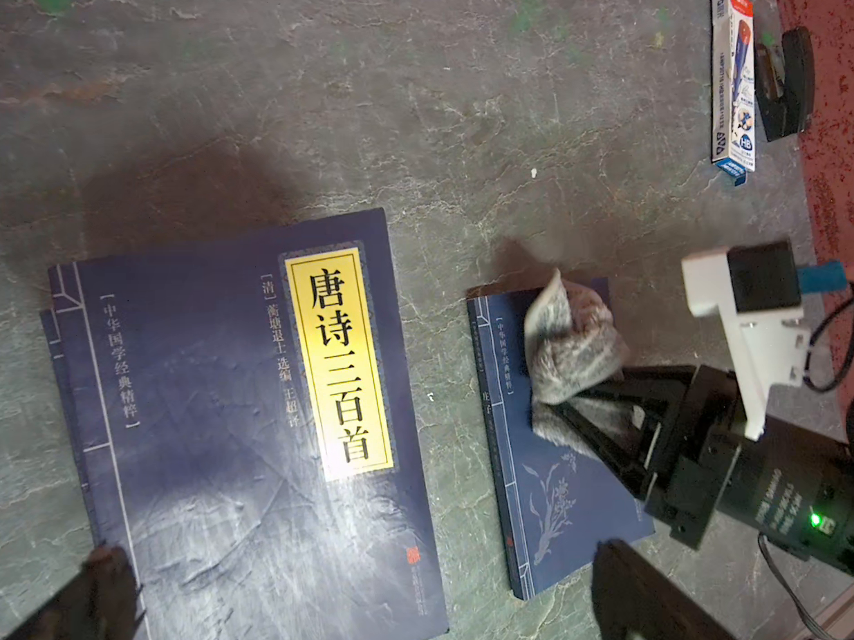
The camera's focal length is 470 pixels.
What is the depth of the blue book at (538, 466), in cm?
31.5
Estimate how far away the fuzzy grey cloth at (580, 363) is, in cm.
28.8
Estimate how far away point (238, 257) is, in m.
0.187
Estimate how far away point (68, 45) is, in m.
0.222
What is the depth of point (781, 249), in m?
0.231
